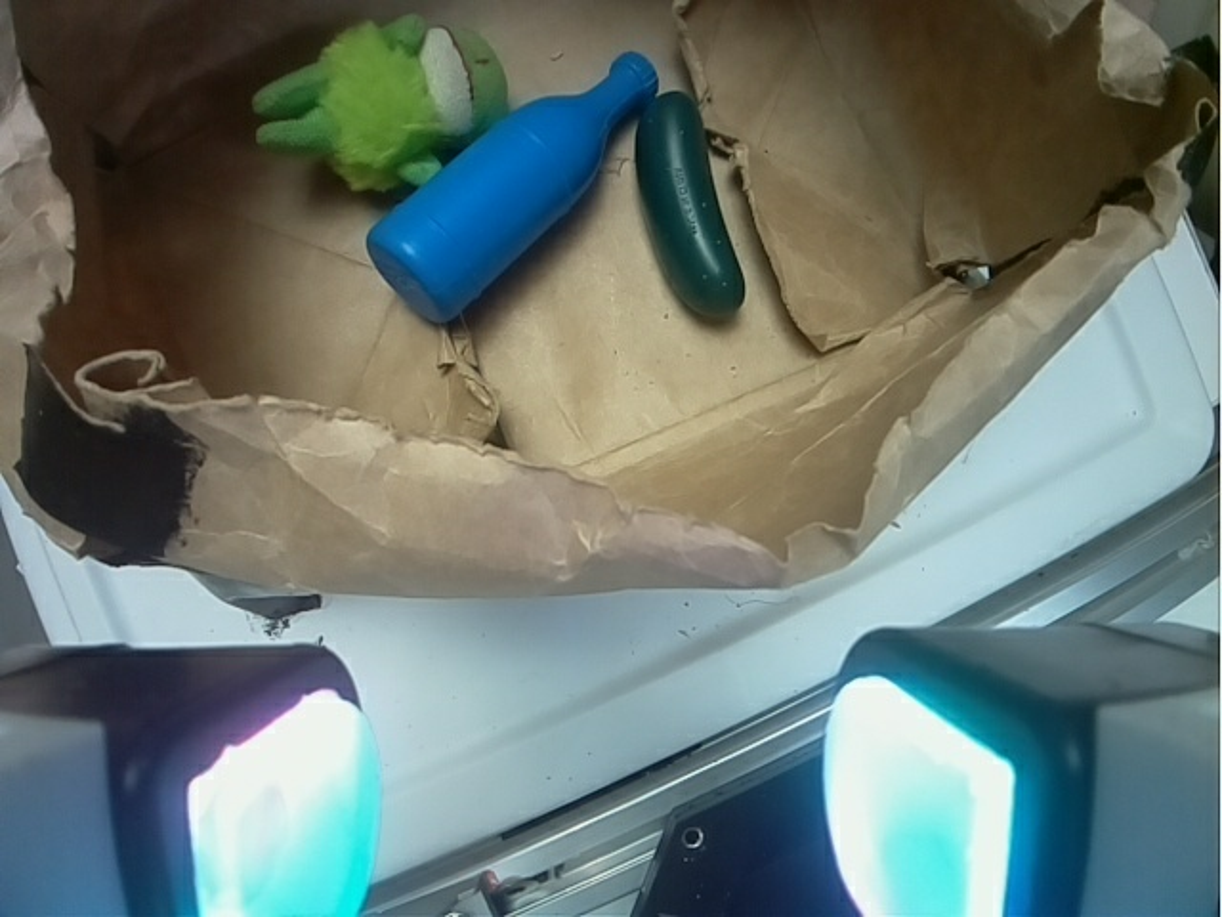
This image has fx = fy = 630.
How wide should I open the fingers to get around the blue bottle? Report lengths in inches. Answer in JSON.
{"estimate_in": 1.3}
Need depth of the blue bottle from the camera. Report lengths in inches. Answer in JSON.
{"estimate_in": 6.9}
